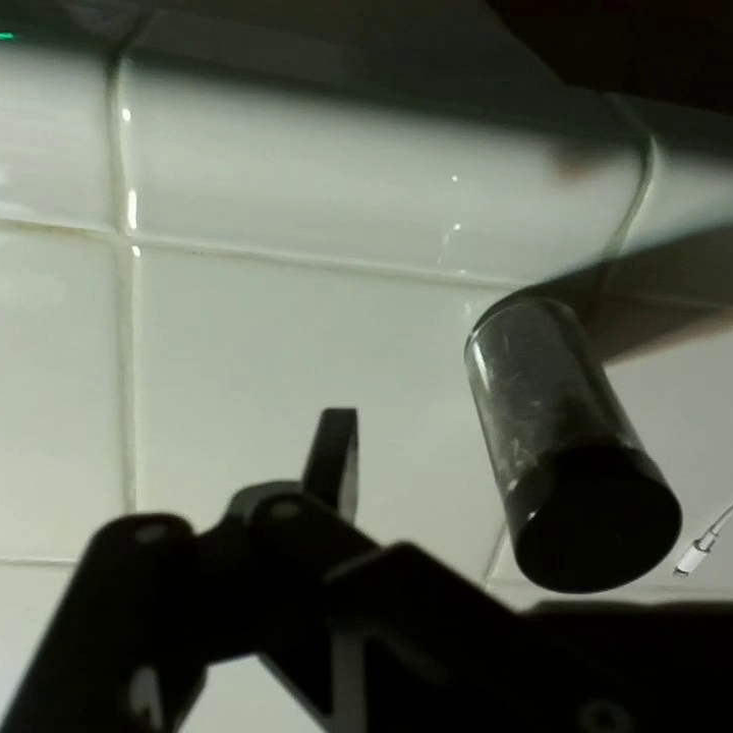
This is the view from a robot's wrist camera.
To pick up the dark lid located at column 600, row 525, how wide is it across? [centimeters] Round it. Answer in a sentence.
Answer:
It measures about 4 cm.
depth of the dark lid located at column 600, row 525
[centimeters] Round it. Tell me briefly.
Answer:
19 cm.
